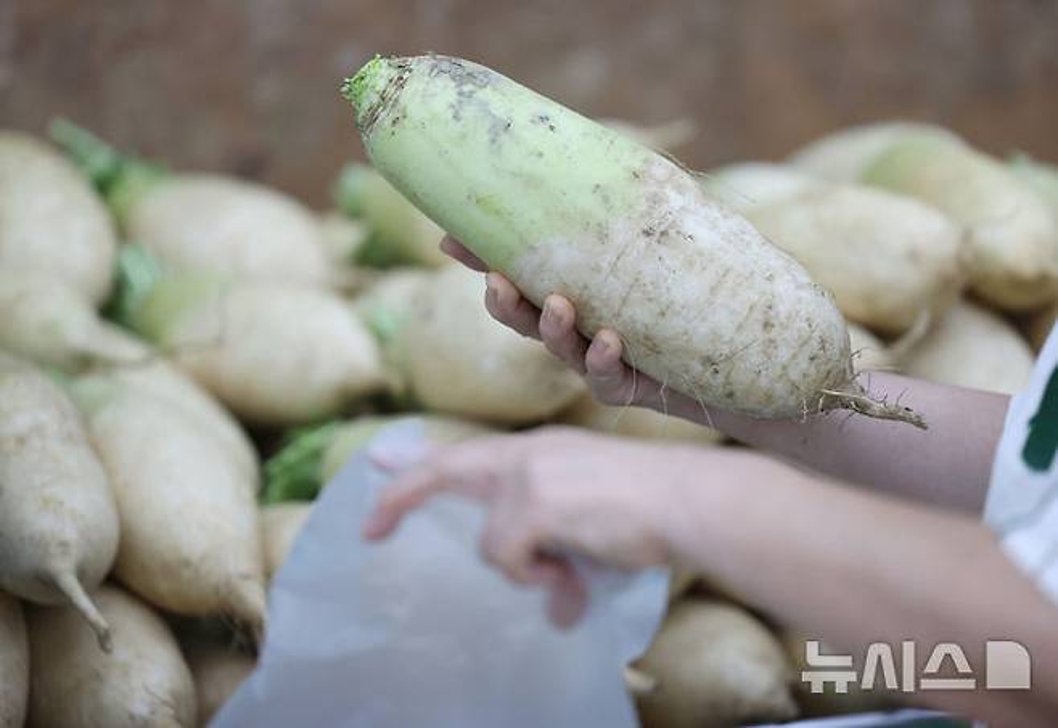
Q: Find the depth of the white radish at (176,505). Roughly is fine. Reply in plain English.
A: It's 136 cm away.
